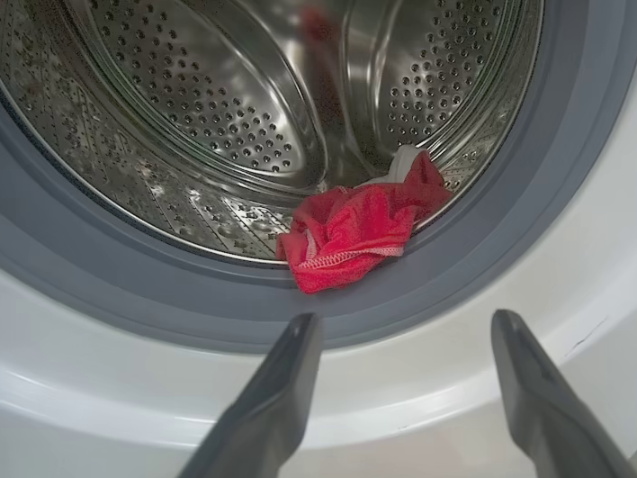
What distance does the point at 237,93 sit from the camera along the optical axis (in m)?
0.540

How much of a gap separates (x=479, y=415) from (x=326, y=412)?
107 millimetres

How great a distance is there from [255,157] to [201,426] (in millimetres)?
349

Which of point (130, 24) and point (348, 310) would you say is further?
point (130, 24)

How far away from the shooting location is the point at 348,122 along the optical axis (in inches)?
21.61

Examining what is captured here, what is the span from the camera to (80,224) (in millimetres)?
275

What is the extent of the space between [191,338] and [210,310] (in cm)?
2.0

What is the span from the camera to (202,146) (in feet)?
1.849

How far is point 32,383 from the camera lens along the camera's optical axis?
0.282 m

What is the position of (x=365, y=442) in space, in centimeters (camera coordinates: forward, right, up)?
(30.2, 3.3, -14.2)

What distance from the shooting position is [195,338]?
272mm

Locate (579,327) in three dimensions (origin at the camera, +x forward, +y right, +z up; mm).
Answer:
(252, 163, -56)

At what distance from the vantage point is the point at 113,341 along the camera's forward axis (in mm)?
272

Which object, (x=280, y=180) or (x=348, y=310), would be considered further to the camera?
(x=280, y=180)

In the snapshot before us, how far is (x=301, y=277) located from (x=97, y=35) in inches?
15.51

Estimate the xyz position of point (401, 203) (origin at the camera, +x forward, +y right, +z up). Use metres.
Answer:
(0.328, 0.063, 0.026)

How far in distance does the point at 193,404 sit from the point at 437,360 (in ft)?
0.530

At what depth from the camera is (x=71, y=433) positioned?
291mm

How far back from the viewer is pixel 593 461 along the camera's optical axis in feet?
0.185

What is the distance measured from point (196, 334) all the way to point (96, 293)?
55 millimetres

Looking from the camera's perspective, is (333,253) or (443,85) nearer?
(333,253)
